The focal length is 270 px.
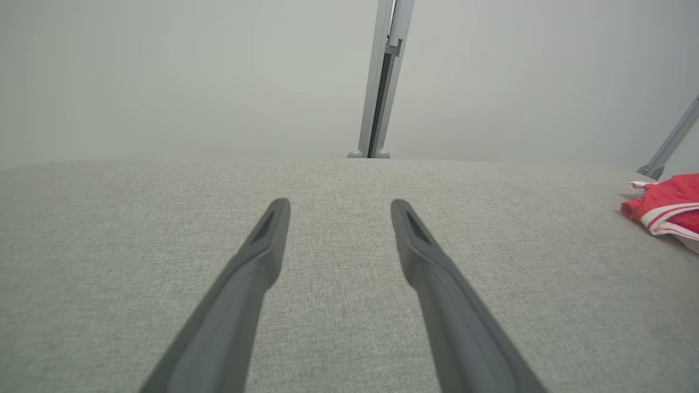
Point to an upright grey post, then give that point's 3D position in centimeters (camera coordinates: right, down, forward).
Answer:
(383, 82), at (8.2, -25.4, 64.4)

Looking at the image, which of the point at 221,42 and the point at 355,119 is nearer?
the point at 221,42

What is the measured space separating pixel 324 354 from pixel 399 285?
0.238 feet

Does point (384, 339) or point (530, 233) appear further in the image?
point (530, 233)

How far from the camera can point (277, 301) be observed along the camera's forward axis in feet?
0.59

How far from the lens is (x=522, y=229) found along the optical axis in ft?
0.88

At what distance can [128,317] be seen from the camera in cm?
16.0

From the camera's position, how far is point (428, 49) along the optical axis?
1.964ft

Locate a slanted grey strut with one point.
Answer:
[675,139]

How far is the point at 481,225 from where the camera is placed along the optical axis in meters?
0.27

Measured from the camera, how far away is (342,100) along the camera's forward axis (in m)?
0.63

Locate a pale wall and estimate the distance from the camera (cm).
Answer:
(164,70), 53.1 cm

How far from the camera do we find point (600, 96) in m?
0.73

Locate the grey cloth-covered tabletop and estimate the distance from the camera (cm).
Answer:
(110, 245), 20.8 cm

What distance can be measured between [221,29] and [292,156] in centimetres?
30.1

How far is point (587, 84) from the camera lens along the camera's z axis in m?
0.70

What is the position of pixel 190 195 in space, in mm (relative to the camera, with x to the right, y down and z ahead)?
(-164, 8, 276)

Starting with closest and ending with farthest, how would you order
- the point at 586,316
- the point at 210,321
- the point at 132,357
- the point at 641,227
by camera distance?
the point at 210,321, the point at 132,357, the point at 586,316, the point at 641,227

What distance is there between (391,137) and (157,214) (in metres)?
0.57

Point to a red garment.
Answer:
[663,204]

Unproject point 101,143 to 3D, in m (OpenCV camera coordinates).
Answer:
(-0.560, -0.100, 0.586)

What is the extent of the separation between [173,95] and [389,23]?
482 millimetres
